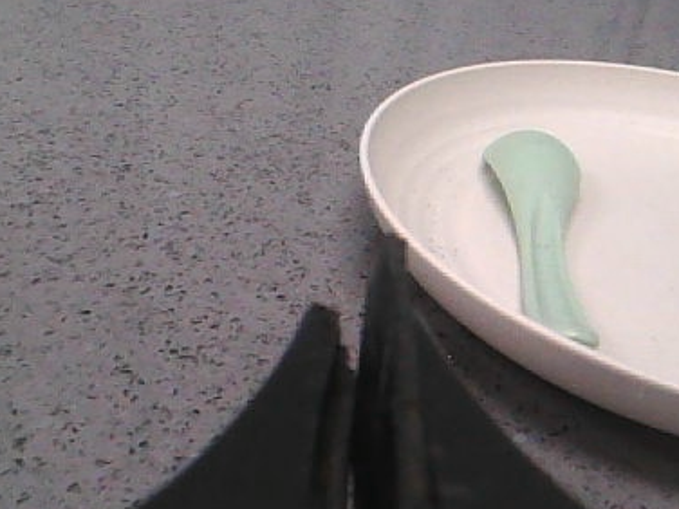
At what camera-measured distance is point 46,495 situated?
0.639ft

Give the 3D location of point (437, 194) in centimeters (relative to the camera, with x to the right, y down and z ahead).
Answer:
(3.5, -2.2, 31.6)

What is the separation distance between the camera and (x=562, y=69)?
0.374 meters

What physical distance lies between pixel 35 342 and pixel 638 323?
0.557 feet

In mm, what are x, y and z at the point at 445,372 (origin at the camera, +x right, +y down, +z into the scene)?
(12, 13, 101)

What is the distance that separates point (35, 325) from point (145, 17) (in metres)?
0.270

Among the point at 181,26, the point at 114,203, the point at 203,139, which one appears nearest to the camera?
the point at 114,203

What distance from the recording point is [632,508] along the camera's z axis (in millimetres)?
205

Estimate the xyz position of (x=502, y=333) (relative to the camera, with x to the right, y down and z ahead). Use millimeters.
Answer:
(41, 20, 226)

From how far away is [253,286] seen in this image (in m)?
0.266

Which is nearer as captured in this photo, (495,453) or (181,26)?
(495,453)

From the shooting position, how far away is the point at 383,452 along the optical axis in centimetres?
10.0

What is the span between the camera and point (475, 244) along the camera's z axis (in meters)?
0.295

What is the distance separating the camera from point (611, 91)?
1.234 feet

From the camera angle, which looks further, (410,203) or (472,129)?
(472,129)

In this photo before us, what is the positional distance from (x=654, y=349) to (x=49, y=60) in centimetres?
29.0

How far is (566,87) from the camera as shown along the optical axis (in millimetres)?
374

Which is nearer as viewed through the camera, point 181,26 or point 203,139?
point 203,139

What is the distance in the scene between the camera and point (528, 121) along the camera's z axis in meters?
0.366

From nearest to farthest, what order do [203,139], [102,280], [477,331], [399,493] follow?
[399,493]
[477,331]
[102,280]
[203,139]

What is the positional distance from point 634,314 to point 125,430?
0.151 metres

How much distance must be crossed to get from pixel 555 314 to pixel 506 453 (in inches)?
6.91

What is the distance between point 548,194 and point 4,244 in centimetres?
17.5
